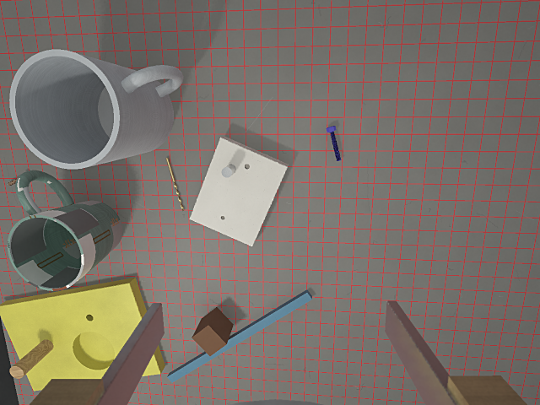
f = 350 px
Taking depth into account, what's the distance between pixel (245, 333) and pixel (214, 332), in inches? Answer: roughly 1.7 in
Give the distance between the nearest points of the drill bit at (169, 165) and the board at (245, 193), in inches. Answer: roughly 0.5 in
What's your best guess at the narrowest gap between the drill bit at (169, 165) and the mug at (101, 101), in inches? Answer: roughly 0.5 in
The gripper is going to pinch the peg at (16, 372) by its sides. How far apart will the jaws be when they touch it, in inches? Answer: roughly 0.6 in
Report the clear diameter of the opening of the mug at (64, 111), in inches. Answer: roughly 2.9 in
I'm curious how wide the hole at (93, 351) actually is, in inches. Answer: roughly 2.0 in
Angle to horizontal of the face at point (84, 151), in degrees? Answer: roughly 90°
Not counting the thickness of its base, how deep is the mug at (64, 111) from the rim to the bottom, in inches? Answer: roughly 4.0 in
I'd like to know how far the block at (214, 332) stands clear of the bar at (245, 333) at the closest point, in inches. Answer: roughly 0.3 in
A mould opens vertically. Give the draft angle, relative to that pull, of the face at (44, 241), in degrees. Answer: roughly 4°
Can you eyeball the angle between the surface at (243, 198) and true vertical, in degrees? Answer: roughly 90°
